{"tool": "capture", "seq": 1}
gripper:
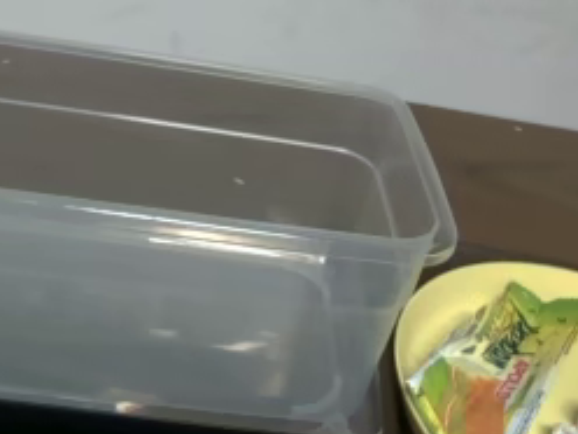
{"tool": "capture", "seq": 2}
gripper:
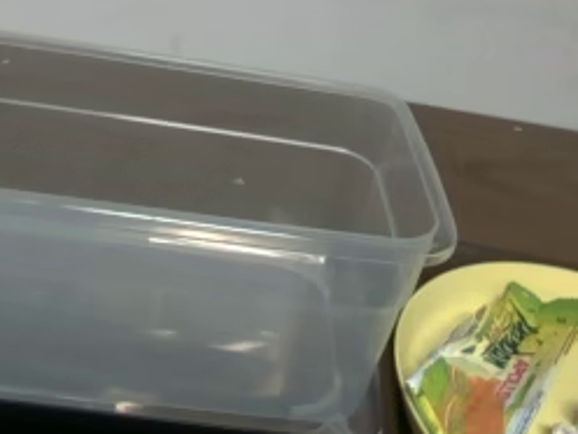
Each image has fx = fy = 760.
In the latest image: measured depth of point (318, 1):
0.572 m
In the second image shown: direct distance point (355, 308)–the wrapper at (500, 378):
0.110 m
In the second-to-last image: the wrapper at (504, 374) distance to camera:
0.347 m
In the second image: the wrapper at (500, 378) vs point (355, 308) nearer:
point (355, 308)
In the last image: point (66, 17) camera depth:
0.575 m
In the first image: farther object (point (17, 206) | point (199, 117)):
point (199, 117)
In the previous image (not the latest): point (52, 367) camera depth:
0.289 m
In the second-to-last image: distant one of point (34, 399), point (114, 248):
point (34, 399)
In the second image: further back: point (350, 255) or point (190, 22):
point (190, 22)
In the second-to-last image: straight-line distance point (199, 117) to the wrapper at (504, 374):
0.187 m
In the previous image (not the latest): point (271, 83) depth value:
0.361 m
